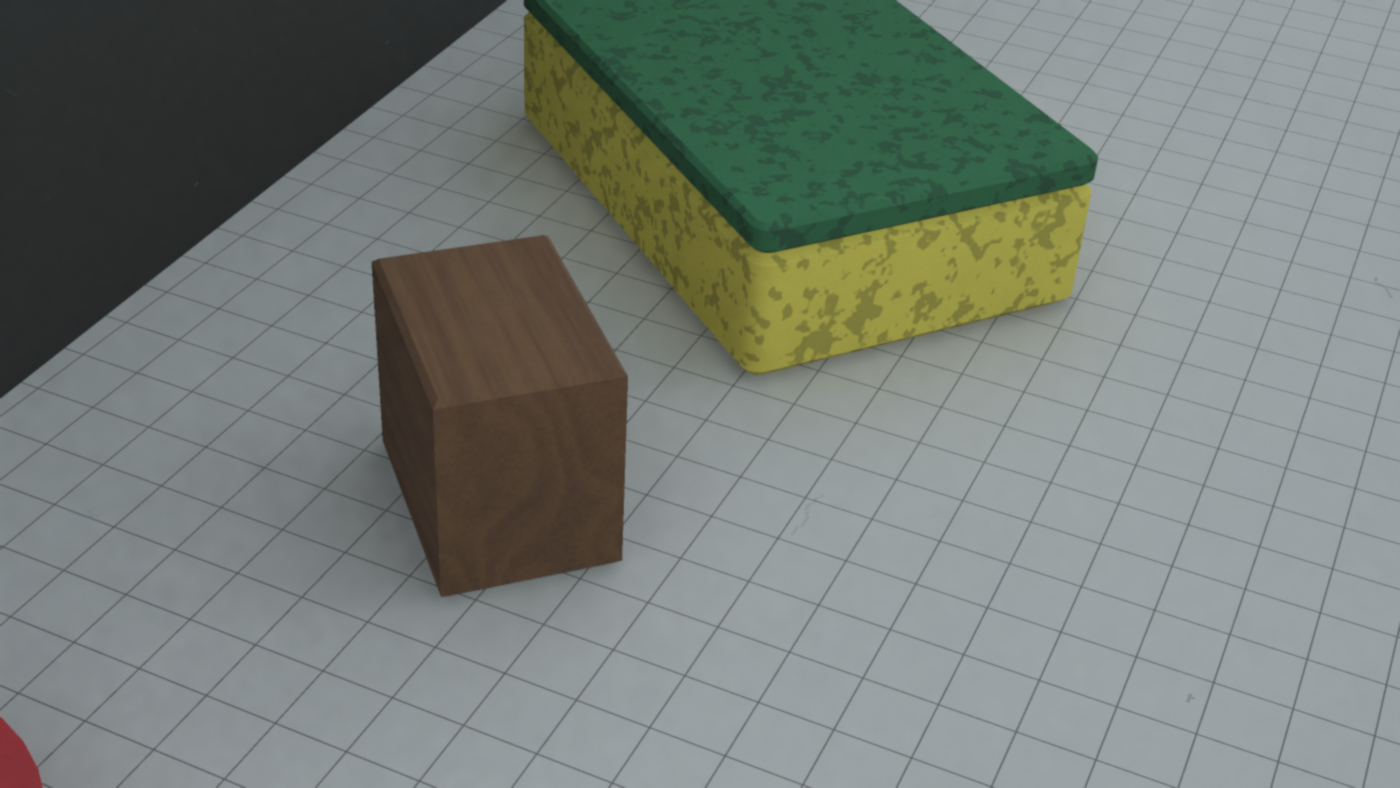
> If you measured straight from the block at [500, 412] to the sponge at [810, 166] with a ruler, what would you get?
3.7 in
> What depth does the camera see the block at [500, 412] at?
10.5 in
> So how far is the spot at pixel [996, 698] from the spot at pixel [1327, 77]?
9.5 in
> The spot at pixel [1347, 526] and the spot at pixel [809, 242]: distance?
4.0 in
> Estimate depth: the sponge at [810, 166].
13.2 in
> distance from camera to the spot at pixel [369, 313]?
13.7 in
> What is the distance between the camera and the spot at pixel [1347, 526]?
12.2 in
